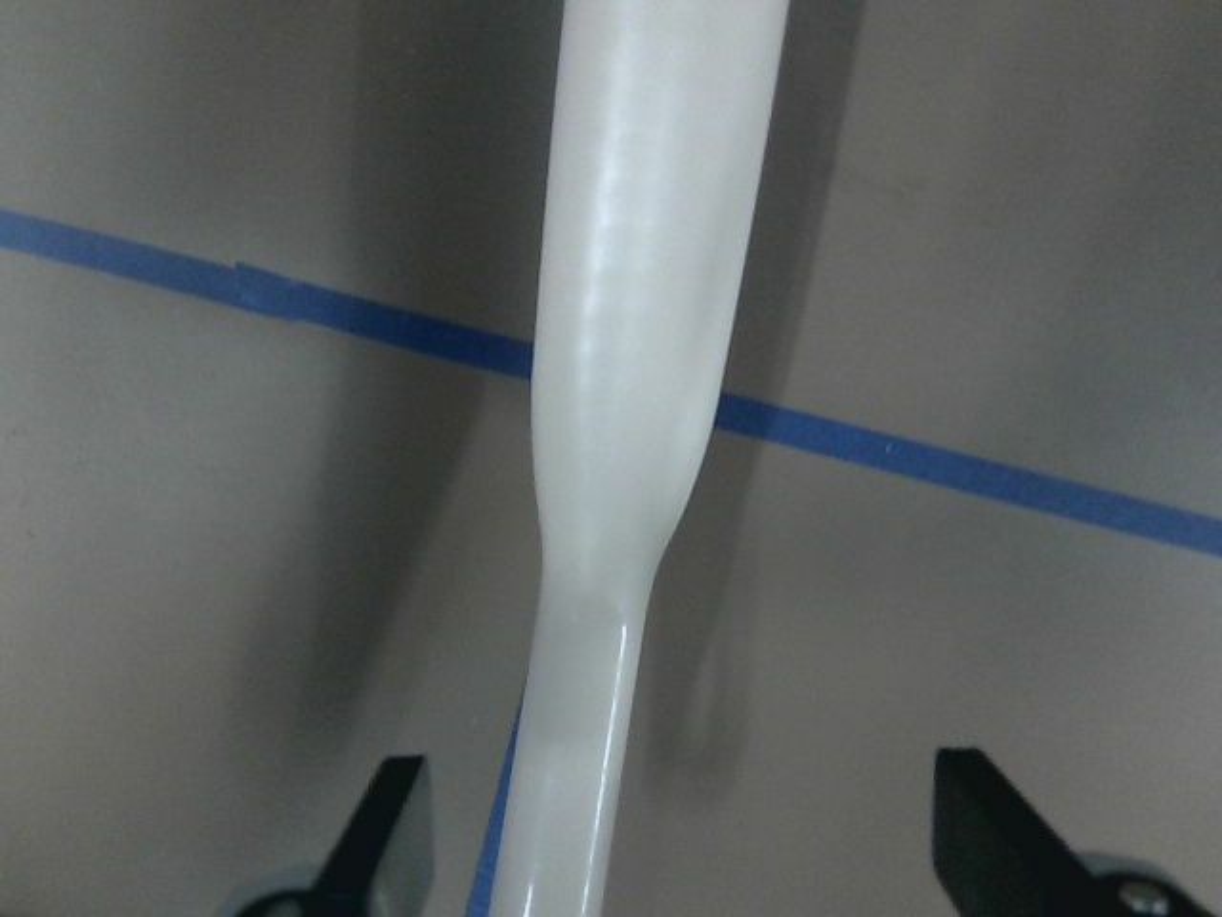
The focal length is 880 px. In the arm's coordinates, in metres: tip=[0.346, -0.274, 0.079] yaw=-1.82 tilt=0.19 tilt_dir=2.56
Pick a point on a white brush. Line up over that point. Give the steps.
White brush: pixel (640, 287)
Where the gripper would land: (679, 583)
Offset right in the image: about -0.009 m
Offset up in the image: about 0.087 m
Image right, in the arm's axes = (cos(yaw), sin(yaw)) = (cos(-1.82), sin(-1.82)) = (-0.247, -0.969)
Image up, in the arm's axes = (-sin(yaw), cos(yaw)) = (0.969, -0.247)
Move = offset right * image right + offset up * image up = -0.009 * (-0.247, -0.969) + 0.087 * (0.969, -0.247) = (0.087, -0.013) m
Target = tip + move = (0.346, -0.274) + (0.087, -0.013) = (0.433, -0.287) m
Length of the move = sqrt(0.087^2 + (-0.013)^2) = 0.088 m
Already lined up (within 0.02 m)? 0.088 >= 0.02, so no
